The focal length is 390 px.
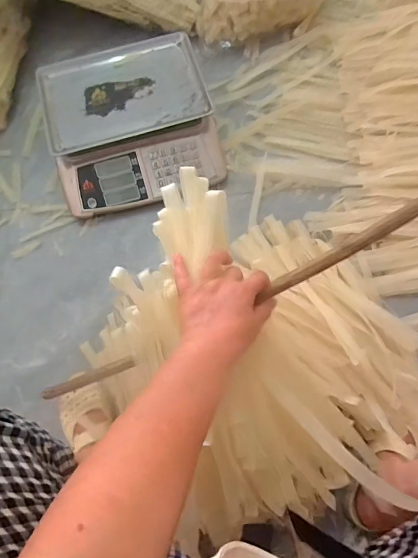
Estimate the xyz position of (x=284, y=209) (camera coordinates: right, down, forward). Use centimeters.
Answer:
(16.2, -15.0, 83.9)

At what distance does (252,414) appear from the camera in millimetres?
421

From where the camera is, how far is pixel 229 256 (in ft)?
1.525

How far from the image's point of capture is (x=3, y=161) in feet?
2.938

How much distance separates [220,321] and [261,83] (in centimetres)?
74.9

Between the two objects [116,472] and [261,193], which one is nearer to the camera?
[116,472]

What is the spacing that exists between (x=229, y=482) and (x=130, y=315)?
0.762 feet

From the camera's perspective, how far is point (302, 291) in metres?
0.647

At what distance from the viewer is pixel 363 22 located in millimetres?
961

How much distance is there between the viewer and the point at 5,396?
710 mm

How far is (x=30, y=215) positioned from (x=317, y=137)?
653 mm

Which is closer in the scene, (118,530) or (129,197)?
(118,530)

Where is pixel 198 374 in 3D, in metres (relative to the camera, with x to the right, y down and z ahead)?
(-0.009, 0.087, 0.351)

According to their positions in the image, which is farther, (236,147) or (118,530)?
(236,147)

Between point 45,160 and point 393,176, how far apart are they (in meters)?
0.755

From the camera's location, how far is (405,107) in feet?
2.725

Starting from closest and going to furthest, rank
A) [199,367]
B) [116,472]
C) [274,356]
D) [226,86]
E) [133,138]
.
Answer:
[116,472], [199,367], [274,356], [133,138], [226,86]

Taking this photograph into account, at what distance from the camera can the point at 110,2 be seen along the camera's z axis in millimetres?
944

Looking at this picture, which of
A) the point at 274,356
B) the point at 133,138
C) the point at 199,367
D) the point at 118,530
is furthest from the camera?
the point at 133,138

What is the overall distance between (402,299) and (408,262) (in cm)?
7.3

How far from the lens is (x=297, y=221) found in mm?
782

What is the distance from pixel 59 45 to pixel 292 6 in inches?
24.03

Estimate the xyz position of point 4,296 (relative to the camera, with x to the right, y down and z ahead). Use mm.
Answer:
(-406, 35, 771)
